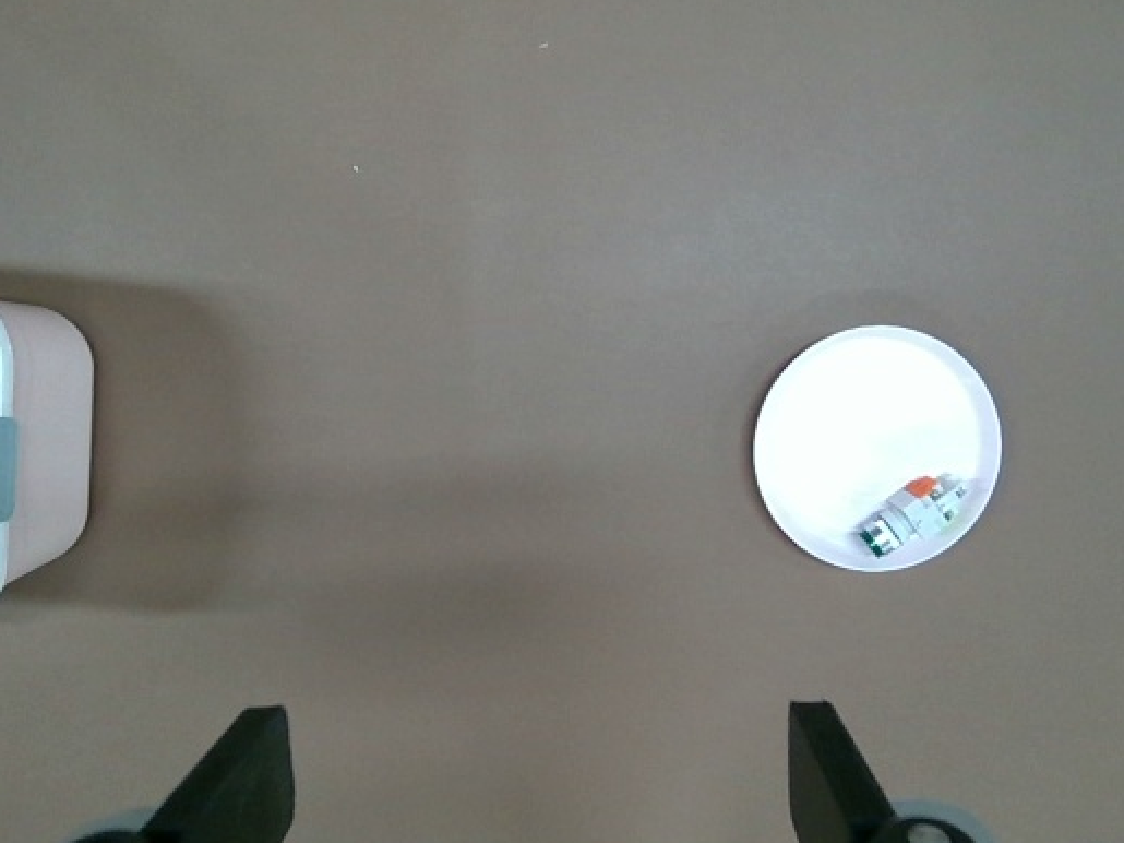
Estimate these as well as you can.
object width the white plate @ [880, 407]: 18.5 centimetres
